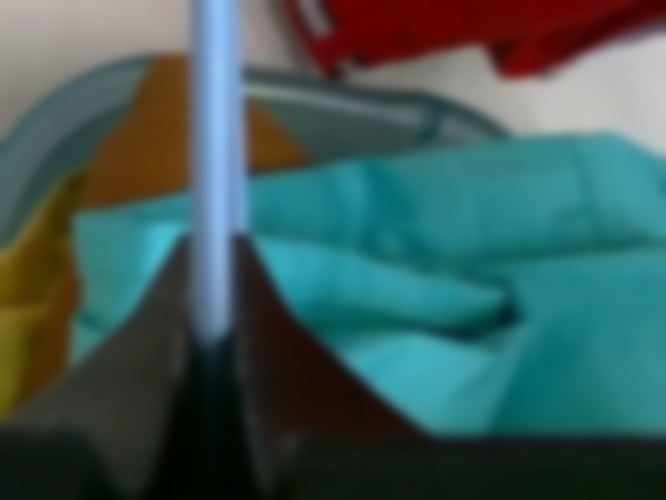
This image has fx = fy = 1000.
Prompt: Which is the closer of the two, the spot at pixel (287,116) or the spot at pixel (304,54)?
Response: The spot at pixel (287,116).

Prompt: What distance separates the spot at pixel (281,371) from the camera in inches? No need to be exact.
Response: 4 in.

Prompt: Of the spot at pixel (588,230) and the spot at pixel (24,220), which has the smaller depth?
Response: The spot at pixel (24,220).

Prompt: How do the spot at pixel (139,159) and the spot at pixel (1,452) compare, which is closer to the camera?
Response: The spot at pixel (1,452).

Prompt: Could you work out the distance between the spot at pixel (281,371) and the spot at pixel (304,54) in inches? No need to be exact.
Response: 15 in.

